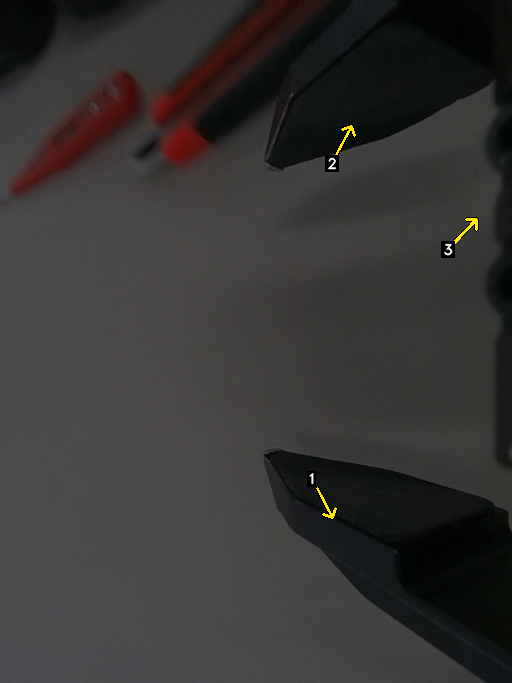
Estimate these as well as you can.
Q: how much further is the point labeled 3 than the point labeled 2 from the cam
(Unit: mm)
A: 29
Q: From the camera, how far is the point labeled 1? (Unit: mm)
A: 67
